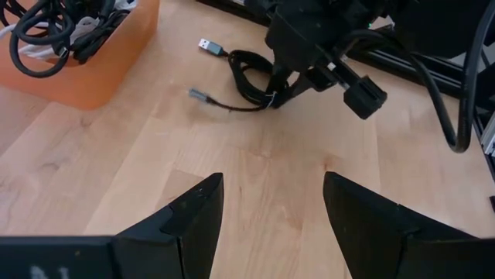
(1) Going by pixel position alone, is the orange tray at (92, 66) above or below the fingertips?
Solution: above
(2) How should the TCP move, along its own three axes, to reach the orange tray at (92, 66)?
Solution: 14.5 cm left / 4.4 cm up / 12.4 cm forward
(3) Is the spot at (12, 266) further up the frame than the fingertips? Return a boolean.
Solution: false
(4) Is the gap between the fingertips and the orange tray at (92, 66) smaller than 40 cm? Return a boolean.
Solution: true
